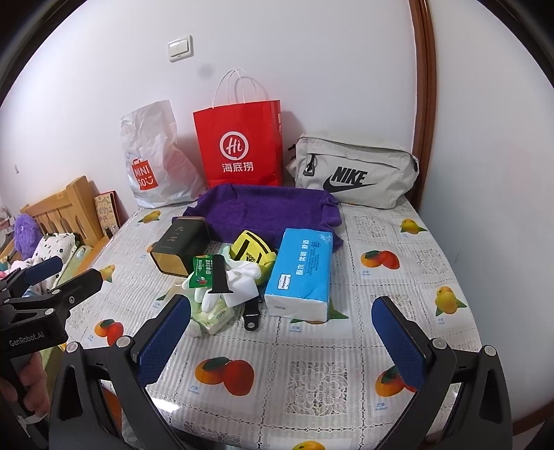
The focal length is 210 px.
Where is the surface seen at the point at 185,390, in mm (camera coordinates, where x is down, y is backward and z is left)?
(209, -210, 130)

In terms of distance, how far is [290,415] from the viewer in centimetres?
18.8

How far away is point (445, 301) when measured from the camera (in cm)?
28.7

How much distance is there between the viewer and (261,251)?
35.4cm

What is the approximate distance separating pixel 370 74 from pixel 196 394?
34.15 inches

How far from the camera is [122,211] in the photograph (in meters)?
0.823

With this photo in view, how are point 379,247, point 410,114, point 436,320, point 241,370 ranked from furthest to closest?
point 410,114
point 379,247
point 436,320
point 241,370

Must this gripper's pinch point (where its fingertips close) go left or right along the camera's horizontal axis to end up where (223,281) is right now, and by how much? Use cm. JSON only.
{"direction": "left", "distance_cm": 8.2}

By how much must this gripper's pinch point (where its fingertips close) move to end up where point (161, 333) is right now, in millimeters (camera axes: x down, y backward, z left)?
(6, 54, 53)

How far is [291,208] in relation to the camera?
0.549 meters

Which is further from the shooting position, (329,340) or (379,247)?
(379,247)

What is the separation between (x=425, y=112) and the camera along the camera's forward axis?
0.501 meters

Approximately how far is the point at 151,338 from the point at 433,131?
81.7cm

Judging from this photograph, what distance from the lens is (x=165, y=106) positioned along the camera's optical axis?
0.443 metres

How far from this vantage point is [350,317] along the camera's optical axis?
0.297 meters

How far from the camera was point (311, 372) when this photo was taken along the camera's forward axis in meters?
0.235

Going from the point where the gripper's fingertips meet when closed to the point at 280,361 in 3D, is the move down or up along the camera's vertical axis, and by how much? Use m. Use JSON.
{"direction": "down", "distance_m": 0.133}

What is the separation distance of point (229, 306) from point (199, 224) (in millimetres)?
203

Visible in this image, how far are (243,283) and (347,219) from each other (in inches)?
12.52

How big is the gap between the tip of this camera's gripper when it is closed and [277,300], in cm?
16.4

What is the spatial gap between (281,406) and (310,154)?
56.5 centimetres

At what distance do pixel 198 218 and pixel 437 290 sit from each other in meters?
0.504

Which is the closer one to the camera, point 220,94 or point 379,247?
point 379,247

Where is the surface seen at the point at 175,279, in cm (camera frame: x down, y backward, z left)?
(8.7, -37.7, 21.0)

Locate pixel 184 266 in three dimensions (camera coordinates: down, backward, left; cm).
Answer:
(5.6, -36.0, 17.8)

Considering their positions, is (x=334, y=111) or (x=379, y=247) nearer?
(x=379, y=247)

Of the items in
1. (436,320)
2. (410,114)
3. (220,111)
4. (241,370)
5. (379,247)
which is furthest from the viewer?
(410,114)
